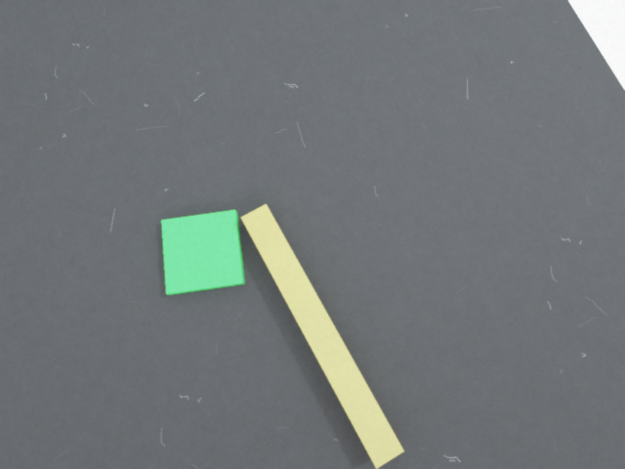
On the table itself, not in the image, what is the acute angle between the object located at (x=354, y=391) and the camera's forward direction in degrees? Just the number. 28
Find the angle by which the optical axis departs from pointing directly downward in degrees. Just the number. 12
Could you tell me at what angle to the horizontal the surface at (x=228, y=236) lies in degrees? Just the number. 0
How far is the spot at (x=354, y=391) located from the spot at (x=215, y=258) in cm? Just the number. 13
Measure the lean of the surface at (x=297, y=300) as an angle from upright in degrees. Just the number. 90
